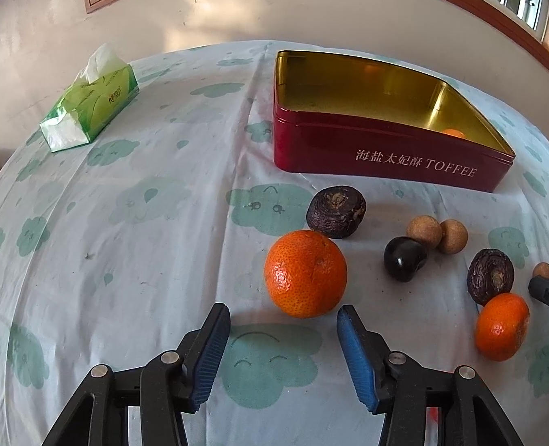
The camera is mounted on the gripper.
Q: How far does the point at x=138, y=272 lie from the point of view of this shot?
A: 137 millimetres.
Q: closer one? the point at x=247, y=353 / the point at x=154, y=147
A: The point at x=247, y=353.
Q: How far apart, point to point, are the point at x=127, y=317 and the point at x=247, y=353?
A: 73 millimetres.
Q: What's the camera's distance to the point at x=244, y=148?
A: 205 millimetres.
Q: I need to know which of the point at x=374, y=421 and the point at x=241, y=232 is farther from the camera.
A: The point at x=241, y=232.
Q: Estimate the true distance between the point at x=154, y=147 and the point at x=138, y=272.
A: 132 millimetres.
Q: Would you say the point at x=127, y=317 sits under 300 millimetres away from the camera? Answer yes or no.
A: Yes.
Q: The point at x=244, y=148 and the point at x=241, y=232: distance?
A: 86 millimetres.
